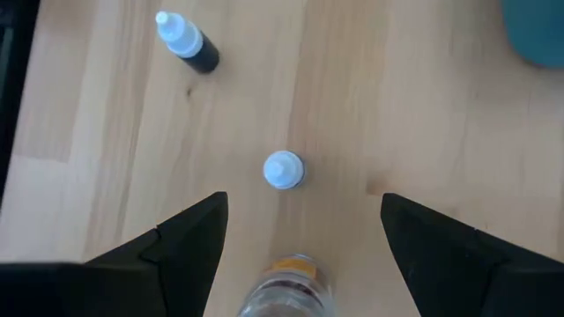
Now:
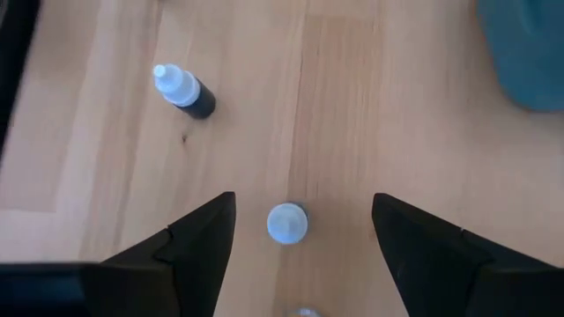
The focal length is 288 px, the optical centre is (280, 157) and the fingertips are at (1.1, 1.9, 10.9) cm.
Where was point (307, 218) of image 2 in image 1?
[304, 166]
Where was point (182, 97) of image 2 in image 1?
[185, 47]
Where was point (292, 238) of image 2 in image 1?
[286, 182]
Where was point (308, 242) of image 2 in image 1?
[305, 190]
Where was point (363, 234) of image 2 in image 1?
[360, 188]
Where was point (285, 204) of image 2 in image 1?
[282, 151]
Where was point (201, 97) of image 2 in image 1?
[204, 49]
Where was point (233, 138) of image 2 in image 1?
[235, 92]
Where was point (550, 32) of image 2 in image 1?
out of view
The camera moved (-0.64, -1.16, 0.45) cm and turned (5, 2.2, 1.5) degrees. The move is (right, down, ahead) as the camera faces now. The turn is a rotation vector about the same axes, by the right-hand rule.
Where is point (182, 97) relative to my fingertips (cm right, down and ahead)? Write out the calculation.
Match in image 1: (185, 47)
Lens distortion: small
With the camera's turn undone = (185, 47) rotated by (-5, -2.2, -1.5) degrees = (173, 76)
Shift in y = 76 - 97 = -21 px
Pixels from centre = 76 - 157 = -81 px
Depth = (focal length × move down - pixels from centre × move ahead) / shift = (288 × (-1.16) - (-81) × 0.45) / (-21) = (-334.08 - (-36.45)) / (-21) = -297.63 / (-21) = 14.2 cm
Right of the camera = (x - centre x) × depth / focal length = (182 - 280) × 14.2 / 288 = -4.8 cm
Down from the camera = (y - centre y) × depth / focal length = (97 - 157) × 14.2 / 288 = -3.0 cm
Offset = (right, down, depth) - fingertips = (-4.8, -3.0, 14.2) - (1.1, 1.9, 10.9) = (-5.9, -4.9, 3.3) cm
Between the fingers? no
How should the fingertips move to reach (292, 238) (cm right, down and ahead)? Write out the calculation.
Match in image 1: (286, 182)
Lens distortion: small
With the camera's turn undone = (286, 182) rotated by (-5, -2.2, -1.5) degrees = (276, 208)
Shift in y = 208 - 238 = -30 px
Pixels from centre = 208 - 157 = 51 px
Depth = (focal length × move down - pixels from centre × move ahead) / shift = (288 × (-1.16) - 51 × 0.45) / (-30) = (-334.08 - 22.95) / (-30) = -357.03 / (-30) = 11.9 cm
Right of the camera = (x - centre x) × depth / focal length = (292 - 280) × 11.9 / 288 = 0.5 cm
Down from the camera = (y - centre y) × depth / focal length = (238 - 157) × 11.9 / 288 = 3.3 cm
Offset = (right, down, depth) - fingertips = (0.5, 3.3, 11.9) - (1.1, 1.9, 10.9) = (-0.6, 1.4, 1.0) cm
Between the fingers? maybe
